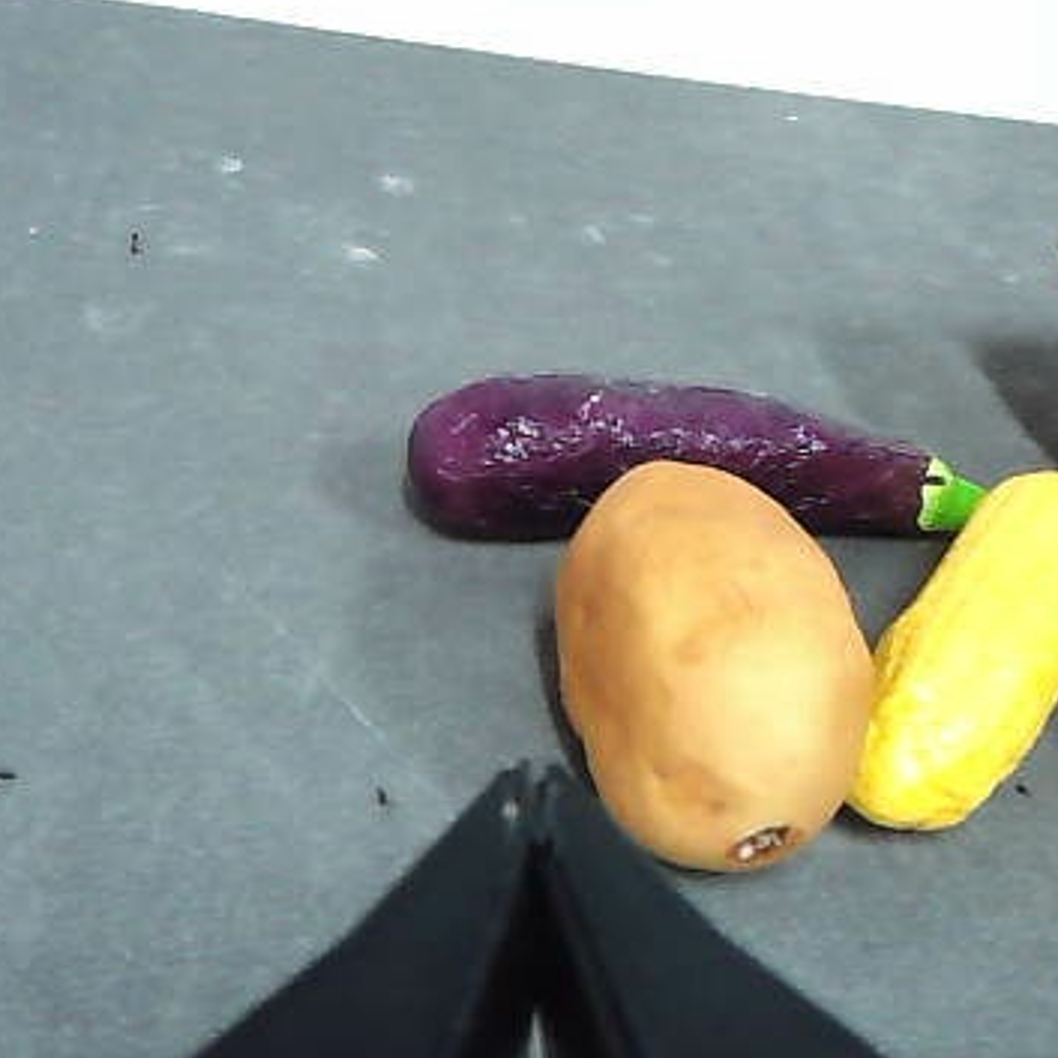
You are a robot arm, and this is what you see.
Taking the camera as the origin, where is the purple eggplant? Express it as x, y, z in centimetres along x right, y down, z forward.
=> (-0.4, -1.9, 33.3)
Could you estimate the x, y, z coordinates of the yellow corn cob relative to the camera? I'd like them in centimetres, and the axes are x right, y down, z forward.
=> (11.1, 1.3, 30.6)
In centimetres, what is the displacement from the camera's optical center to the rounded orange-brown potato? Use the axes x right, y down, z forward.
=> (3.3, 2.2, 24.7)
